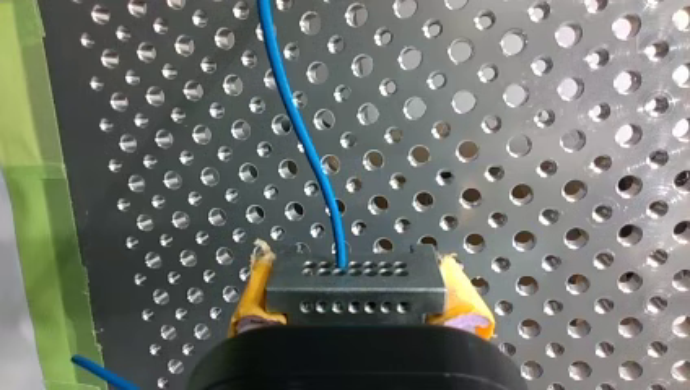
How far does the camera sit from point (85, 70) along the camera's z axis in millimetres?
237

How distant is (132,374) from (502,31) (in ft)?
0.83

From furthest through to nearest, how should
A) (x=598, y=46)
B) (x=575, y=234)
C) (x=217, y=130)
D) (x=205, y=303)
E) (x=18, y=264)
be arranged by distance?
1. (x=18, y=264)
2. (x=205, y=303)
3. (x=217, y=130)
4. (x=575, y=234)
5. (x=598, y=46)

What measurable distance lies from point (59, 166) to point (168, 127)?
6.8 centimetres

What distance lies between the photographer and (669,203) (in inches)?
7.60

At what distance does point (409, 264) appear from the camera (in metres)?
0.12

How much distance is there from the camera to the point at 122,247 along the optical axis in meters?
0.26

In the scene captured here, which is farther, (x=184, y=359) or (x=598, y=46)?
(x=184, y=359)

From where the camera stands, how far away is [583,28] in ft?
0.61

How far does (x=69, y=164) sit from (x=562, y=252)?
24.0 centimetres

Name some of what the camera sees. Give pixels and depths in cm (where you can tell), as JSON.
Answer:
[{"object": "green tape", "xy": [33, 202], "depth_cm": 26.2}, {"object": "table", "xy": [537, 163], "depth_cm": 20.0}, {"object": "connector", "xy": [355, 290], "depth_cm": 11.1}, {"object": "blue cable", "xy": [300, 129]}]

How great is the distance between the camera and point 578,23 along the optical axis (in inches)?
7.32

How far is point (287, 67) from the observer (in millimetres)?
214

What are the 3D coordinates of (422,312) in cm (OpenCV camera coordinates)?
(1.7, 2.4, 11.3)

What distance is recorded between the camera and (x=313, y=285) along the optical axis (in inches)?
4.42

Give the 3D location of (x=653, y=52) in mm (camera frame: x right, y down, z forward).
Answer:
(114, -58, 183)

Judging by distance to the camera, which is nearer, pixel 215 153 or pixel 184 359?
pixel 215 153
